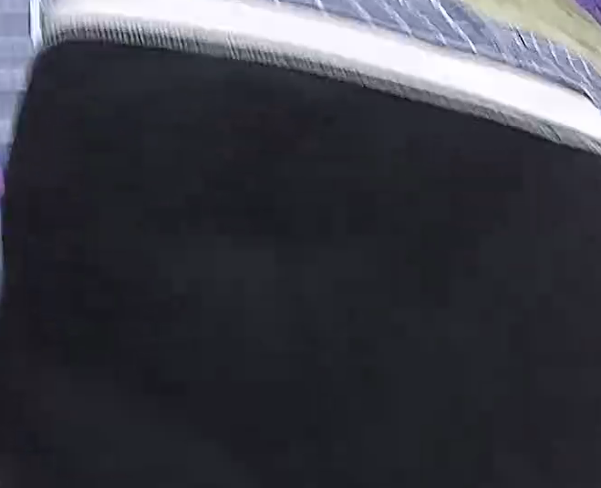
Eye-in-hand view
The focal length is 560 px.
Which object, the cream waistband @ [317, 36] or the point at [367, 378], has more distance to the camera?
the cream waistband @ [317, 36]
What depth would a depth sensor at the camera report for the black pants @ [317, 337]? Report lengths in m.
0.166 m
Please tell me the depth of the point at [507, 390] as seen from the camera. Report lengths in m.
0.180 m
